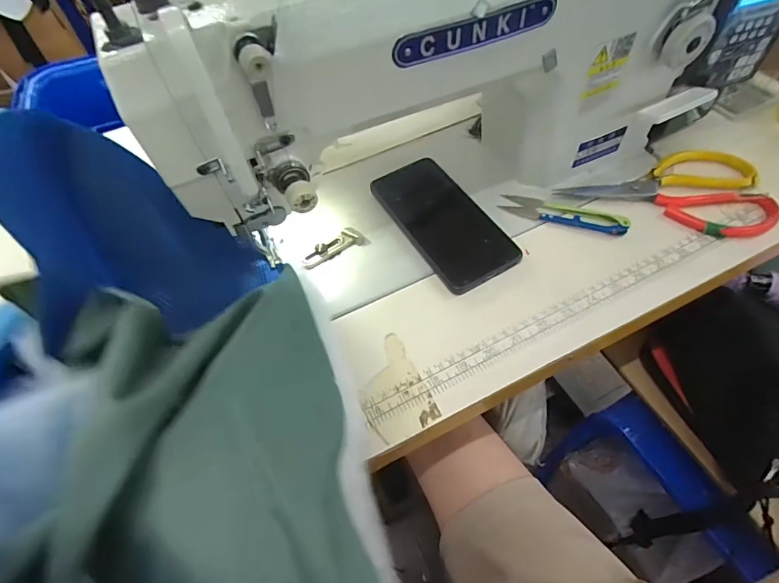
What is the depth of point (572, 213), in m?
0.410
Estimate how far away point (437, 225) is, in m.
0.407
